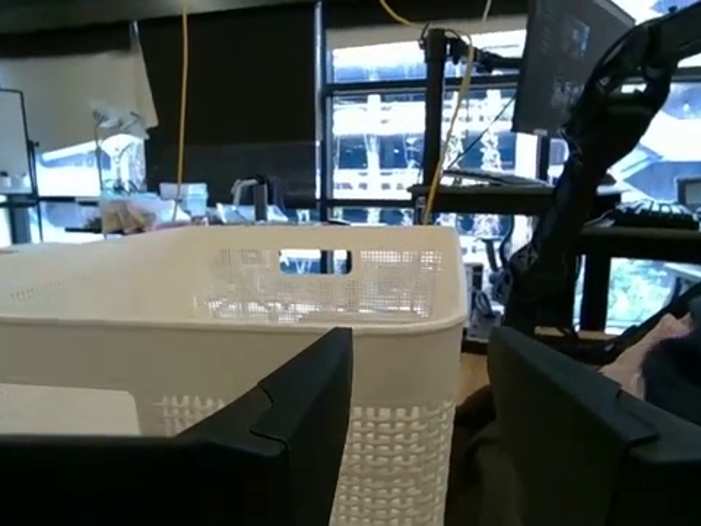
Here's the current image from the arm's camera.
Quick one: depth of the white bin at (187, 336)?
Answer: It's 13.7 cm away.
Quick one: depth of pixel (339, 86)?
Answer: It's 280.2 cm away.
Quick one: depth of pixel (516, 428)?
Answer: It's 8.7 cm away.
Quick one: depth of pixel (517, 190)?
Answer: It's 100.7 cm away.
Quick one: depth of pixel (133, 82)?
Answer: It's 302.4 cm away.
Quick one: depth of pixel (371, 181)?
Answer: It's 281.1 cm away.
